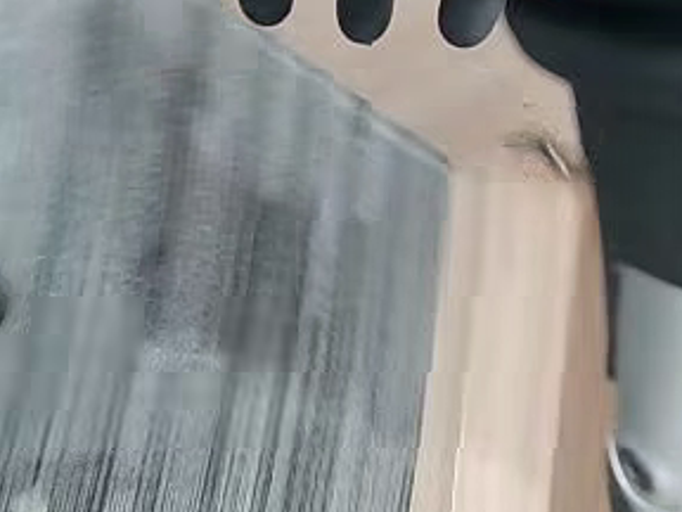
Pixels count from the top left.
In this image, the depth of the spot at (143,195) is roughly 578 mm.
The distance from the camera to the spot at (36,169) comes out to 541 mm.
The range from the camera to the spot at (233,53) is 609 mm.
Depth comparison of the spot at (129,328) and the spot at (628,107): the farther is the spot at (129,328).
